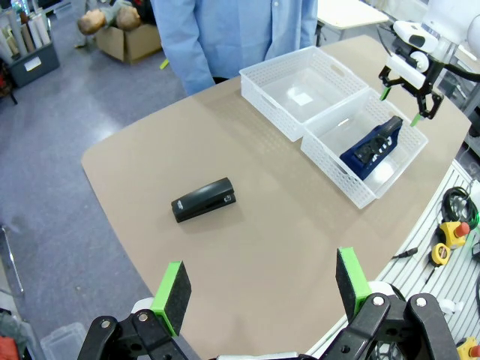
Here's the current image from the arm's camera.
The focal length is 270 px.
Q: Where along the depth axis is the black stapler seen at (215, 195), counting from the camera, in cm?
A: Roughly 47.9 cm from the viewpoint.
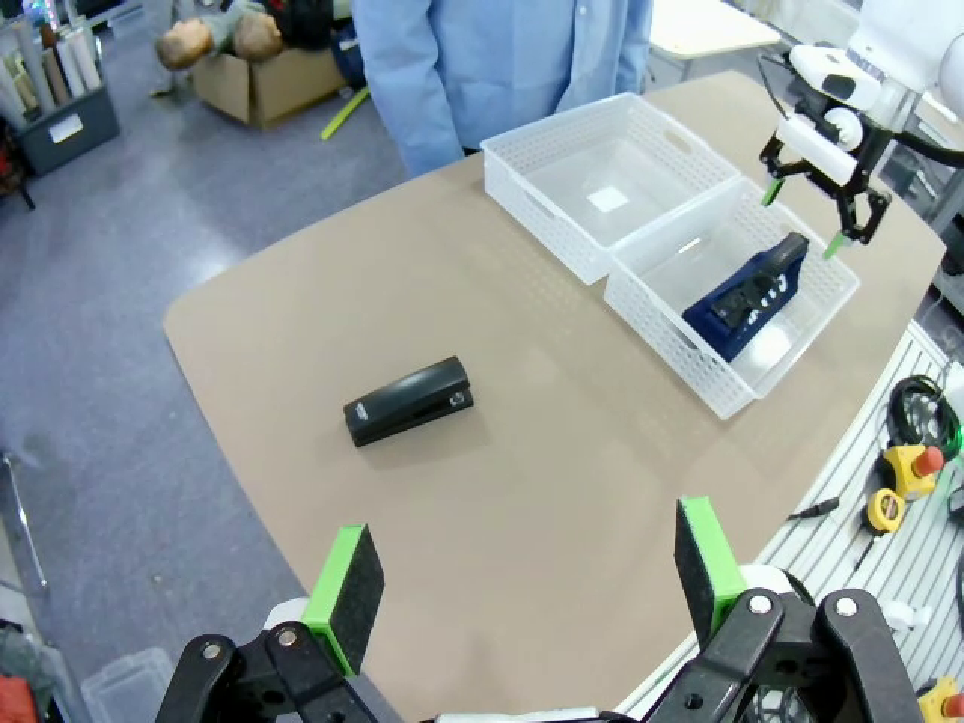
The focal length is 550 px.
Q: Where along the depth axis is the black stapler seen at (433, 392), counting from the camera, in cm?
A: Roughly 47.9 cm from the viewpoint.
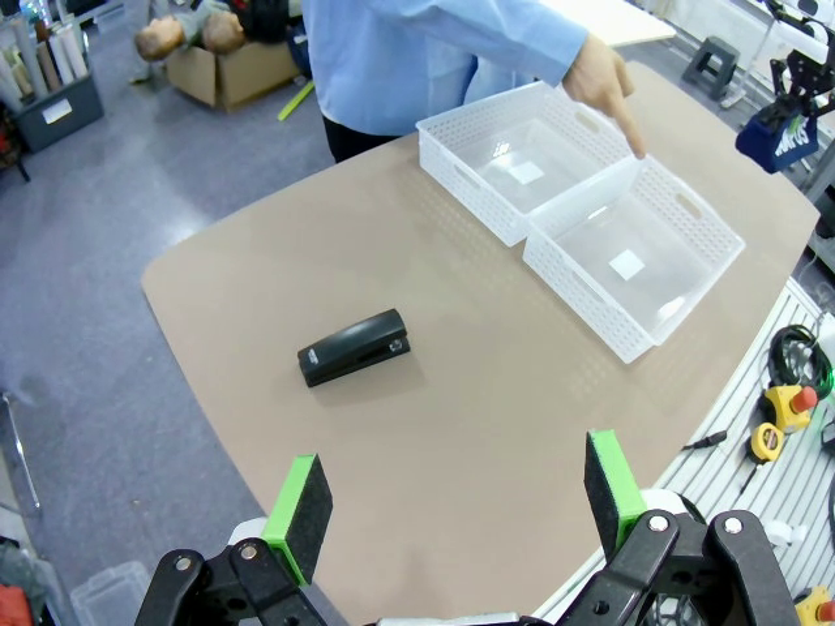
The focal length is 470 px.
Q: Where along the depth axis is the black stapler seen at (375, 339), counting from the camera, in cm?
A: Roughly 47.9 cm from the viewpoint.
